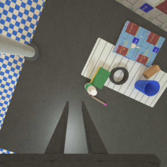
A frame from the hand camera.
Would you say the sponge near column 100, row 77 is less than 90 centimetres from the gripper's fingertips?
yep

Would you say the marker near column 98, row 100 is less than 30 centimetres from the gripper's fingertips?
nope

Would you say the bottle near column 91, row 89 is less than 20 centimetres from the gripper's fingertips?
nope

